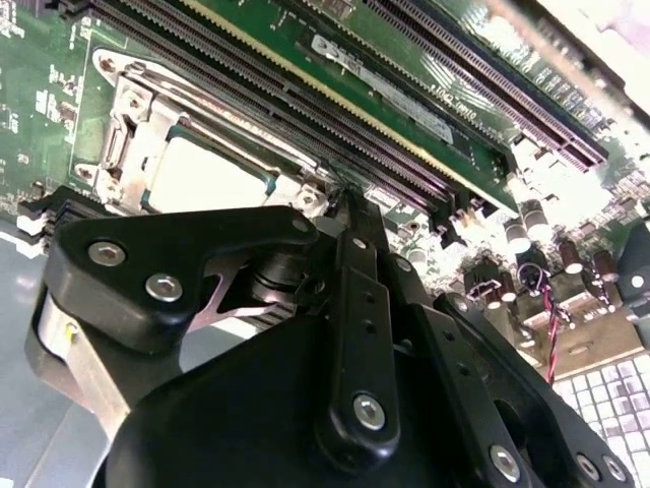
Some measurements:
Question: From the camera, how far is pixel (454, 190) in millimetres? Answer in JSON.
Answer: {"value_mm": 146}

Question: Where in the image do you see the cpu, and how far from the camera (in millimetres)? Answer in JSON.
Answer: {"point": [209, 174], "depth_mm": 152}

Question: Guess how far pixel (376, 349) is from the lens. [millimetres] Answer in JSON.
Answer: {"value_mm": 79}

